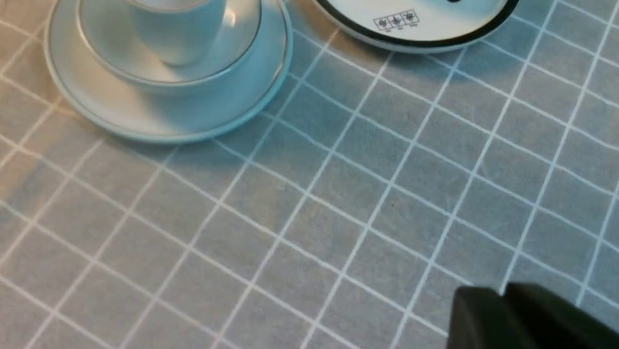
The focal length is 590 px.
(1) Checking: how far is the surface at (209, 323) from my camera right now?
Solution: 37.2cm
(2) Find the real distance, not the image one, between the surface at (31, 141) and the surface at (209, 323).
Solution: 18.1cm
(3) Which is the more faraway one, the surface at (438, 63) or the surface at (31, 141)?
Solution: The surface at (438, 63)
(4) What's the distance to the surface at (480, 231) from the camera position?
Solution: 42.0cm
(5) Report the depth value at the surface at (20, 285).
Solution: 36.9cm
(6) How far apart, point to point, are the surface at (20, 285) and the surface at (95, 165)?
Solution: 9.2cm
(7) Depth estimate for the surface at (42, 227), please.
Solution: 38.6cm
